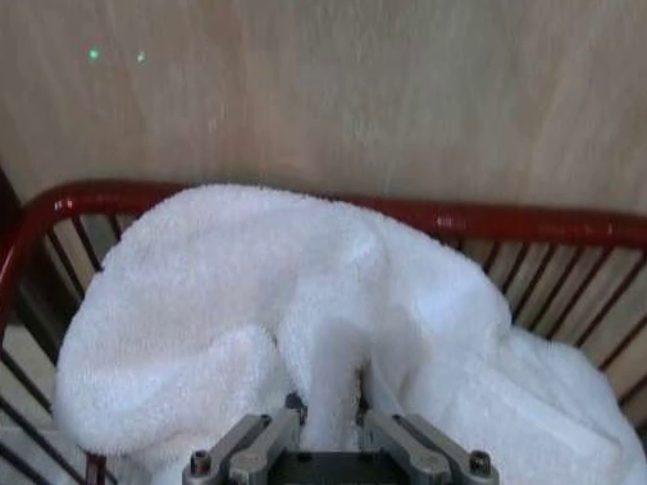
Estimate how far from the lens the surface at 381,190 is.
A. 25.1 centimetres
B. 8.7 centimetres
C. 14.8 centimetres
D. 42.6 centimetres
A
Estimate how far from the lens the surface at 405,470 is.
A. 13.6 centimetres
B. 8.7 centimetres
C. 21.4 centimetres
A
Estimate how far from the lens the surface at 565,222 is.
A. 40.8 centimetres
B. 15.8 centimetres
C. 25.4 centimetres
D. 65.5 centimetres
C
Estimate how far from the lens the surface at 153,191 is.
A. 13.8 centimetres
B. 39.6 centimetres
C. 23.3 centimetres
C
Estimate how far from the lens the surface at 588,222 is.
A. 12.2 centimetres
B. 110.9 centimetres
C. 53.1 centimetres
D. 25.4 centimetres
D
Estimate how far from the lens the surface at 288,476 is.
A. 4.5 centimetres
B. 13.0 centimetres
C. 7.7 centimetres
B
Estimate how far the surface at 565,222 lies from the surface at 381,190 in the physical scene.
A. 18.1 centimetres
B. 11.0 centimetres
C. 4.1 centimetres
D. 6.7 centimetres
B
